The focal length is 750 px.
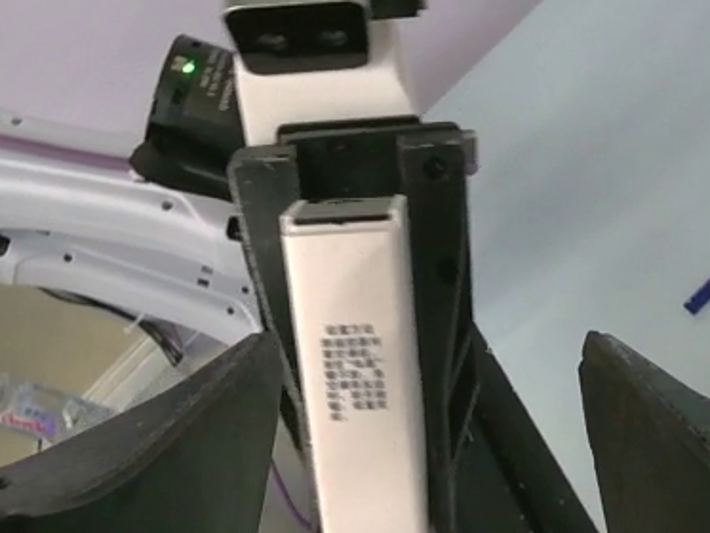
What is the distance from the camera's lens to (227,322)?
1.711ft

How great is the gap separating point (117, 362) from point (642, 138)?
71.7cm

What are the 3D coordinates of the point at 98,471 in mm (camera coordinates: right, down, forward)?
(-28, 22, 84)

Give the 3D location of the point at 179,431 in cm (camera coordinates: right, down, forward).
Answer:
(-2.2, 2.1, 9.7)

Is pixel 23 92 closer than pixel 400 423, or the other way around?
pixel 400 423

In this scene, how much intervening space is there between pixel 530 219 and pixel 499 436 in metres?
0.189

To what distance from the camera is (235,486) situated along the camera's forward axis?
0.395 feet

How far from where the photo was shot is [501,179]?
679 millimetres

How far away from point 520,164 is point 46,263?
400mm

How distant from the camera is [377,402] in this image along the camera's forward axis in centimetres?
19.2

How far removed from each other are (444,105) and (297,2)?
589 millimetres

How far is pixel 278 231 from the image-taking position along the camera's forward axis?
0.238 metres

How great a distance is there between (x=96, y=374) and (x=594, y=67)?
730 mm

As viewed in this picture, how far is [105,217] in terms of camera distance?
1.337 ft

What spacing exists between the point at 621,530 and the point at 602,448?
0.65 inches

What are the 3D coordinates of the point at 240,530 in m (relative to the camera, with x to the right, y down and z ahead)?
(-0.018, 0.043, 0.123)

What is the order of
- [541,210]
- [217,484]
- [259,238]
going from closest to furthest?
[217,484], [259,238], [541,210]

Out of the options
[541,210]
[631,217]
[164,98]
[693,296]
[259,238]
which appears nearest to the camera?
[259,238]

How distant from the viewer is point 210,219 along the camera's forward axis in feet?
1.288

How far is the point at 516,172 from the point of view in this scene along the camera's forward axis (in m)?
0.670

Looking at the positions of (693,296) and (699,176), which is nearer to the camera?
(693,296)

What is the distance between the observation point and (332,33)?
228 millimetres

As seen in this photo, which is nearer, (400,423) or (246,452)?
(246,452)
